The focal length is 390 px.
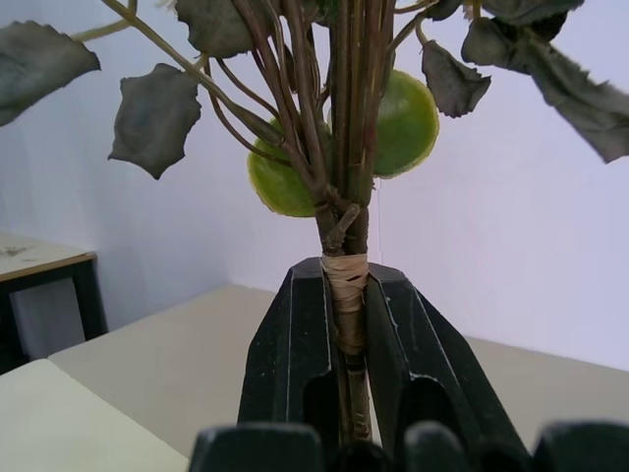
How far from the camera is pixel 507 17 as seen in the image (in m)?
0.086

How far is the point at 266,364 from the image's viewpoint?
63 mm

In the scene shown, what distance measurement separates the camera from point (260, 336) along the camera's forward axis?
0.230ft

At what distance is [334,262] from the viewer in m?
0.085

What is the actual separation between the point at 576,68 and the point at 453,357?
71 millimetres

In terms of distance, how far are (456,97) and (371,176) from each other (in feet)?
0.141

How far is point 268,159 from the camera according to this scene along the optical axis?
0.290ft

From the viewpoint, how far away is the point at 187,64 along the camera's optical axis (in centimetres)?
9.0

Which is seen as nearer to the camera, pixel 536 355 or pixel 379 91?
pixel 379 91

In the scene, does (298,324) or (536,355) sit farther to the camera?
(536,355)

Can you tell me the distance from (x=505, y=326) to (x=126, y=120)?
56.0 centimetres

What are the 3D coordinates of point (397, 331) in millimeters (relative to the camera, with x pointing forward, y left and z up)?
(66, -15, -16)

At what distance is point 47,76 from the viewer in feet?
0.237

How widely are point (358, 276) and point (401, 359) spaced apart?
0.026 metres

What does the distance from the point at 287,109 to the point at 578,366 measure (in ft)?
1.892

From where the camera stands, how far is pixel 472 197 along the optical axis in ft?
1.706

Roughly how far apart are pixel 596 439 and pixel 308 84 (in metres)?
0.072

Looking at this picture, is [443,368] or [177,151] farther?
[177,151]

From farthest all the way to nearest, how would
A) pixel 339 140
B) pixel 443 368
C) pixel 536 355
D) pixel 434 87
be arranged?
pixel 536 355
pixel 434 87
pixel 339 140
pixel 443 368

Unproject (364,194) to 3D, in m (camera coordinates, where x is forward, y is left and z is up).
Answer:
(0.083, -0.012, 0.009)

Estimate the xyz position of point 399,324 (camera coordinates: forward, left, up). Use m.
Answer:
(0.067, -0.016, -0.015)

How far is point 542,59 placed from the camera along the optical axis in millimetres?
88

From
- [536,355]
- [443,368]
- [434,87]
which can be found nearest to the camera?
[443,368]
